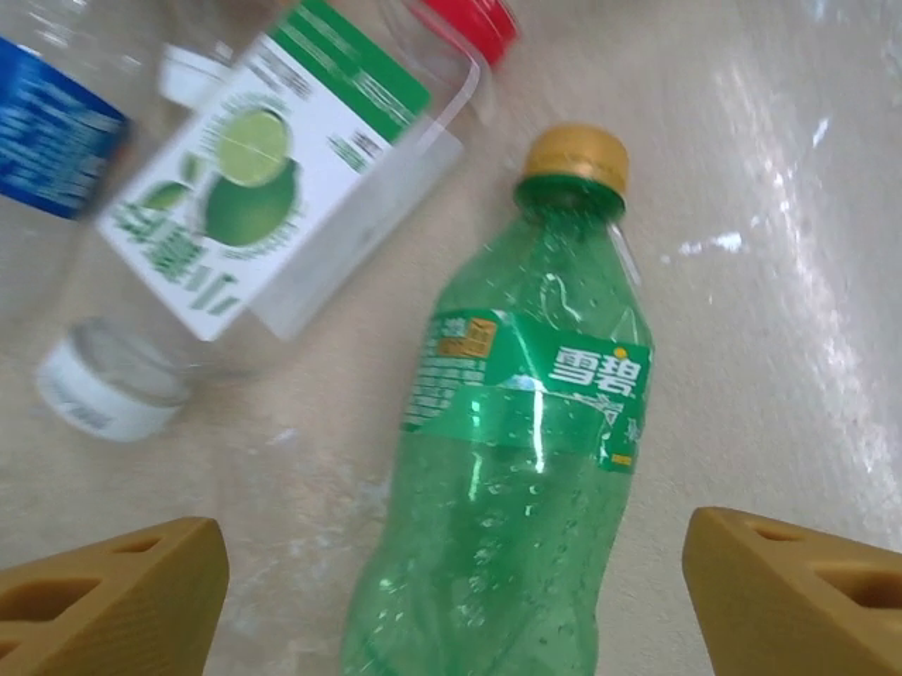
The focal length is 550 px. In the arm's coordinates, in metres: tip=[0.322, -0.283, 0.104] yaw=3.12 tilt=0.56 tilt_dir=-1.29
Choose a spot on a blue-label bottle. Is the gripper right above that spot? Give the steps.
Blue-label bottle: pixel (42, 127)
Spot straight below the gripper: (473, 498)
Offset right in the picture ≈ -0.134 m
Offset up in the picture ≈ 0.103 m
Picture right, in the arm's axes = (cos(yaw), sin(yaw)) = (cos(3.12), sin(3.12)) = (-1.000, 0.022)
Picture up, in the arm's axes = (-sin(yaw), cos(yaw)) = (-0.022, -1.000)
Move = offset right × picture right + offset up × picture up = -0.134 × (-1.000, 0.022) + 0.103 × (-0.022, -1.000) = (0.132, -0.106) m
Target = tip + move = (0.322, -0.283) + (0.132, -0.106) = (0.454, -0.389) m
Length of the move = √(0.132² + (-0.106)²) = 0.169 m
Lined up (within 0.02 m)? 0.169 ≥ 0.02, so no
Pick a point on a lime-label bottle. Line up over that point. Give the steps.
Lime-label bottle: pixel (268, 183)
Spot straight below the gripper: (473, 498)
Offset right in the picture ≈ -0.061 m
Offset up in the picture ≈ 0.082 m
Picture right, in the arm's axes = (cos(yaw), sin(yaw)) = (cos(3.12), sin(3.12)) = (-1.000, 0.022)
Picture up, in the arm's axes = (-sin(yaw), cos(yaw)) = (-0.022, -1.000)
Move = offset right × picture right + offset up × picture up = -0.061 × (-1.000, 0.022) + 0.082 × (-0.022, -1.000) = (0.059, -0.083) m
Target = tip + move = (0.322, -0.283) + (0.059, -0.083) = (0.381, -0.366) m
Length of the move = √(0.059² + (-0.083)²) = 0.102 m
Lined up already (within 0.02 m)? 0.102 ≥ 0.02, so no
